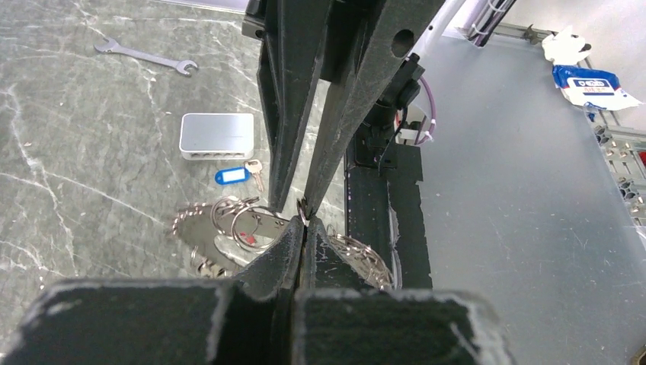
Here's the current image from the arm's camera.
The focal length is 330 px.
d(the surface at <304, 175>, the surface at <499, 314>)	34 centimetres
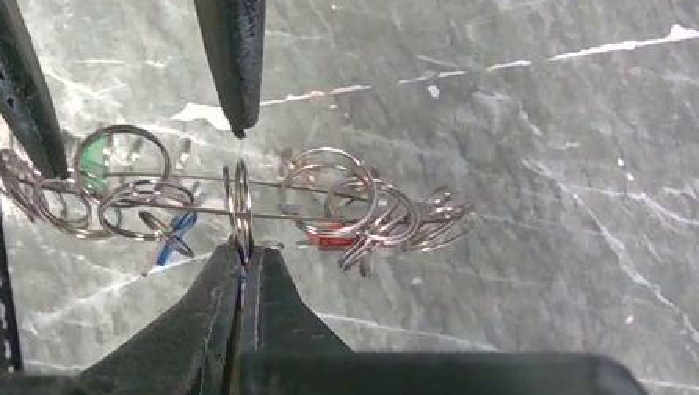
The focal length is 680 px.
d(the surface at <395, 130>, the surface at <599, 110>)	13 centimetres
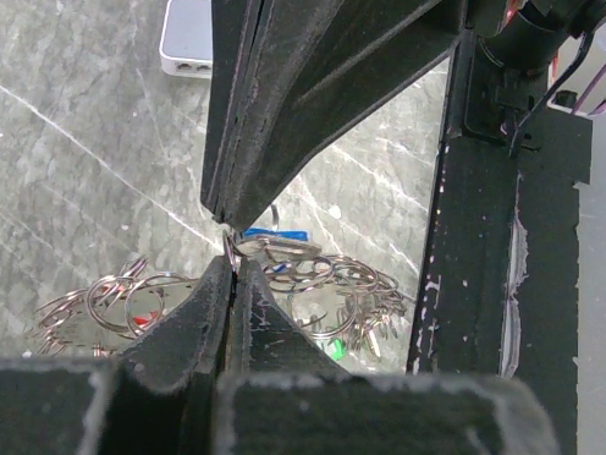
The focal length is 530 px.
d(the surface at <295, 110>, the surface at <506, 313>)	33 centimetres
